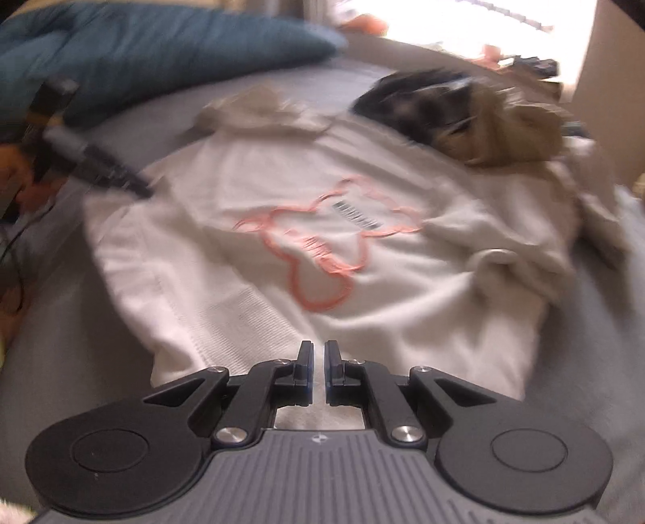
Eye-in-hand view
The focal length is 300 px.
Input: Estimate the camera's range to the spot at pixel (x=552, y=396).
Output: I'd estimate 17.5 centimeters.
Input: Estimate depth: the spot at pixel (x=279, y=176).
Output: Roughly 32.8 centimeters.
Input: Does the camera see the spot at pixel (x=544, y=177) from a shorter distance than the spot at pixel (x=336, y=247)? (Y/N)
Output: N
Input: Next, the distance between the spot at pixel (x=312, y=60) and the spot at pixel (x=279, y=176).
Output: It's about 83.4 centimeters.
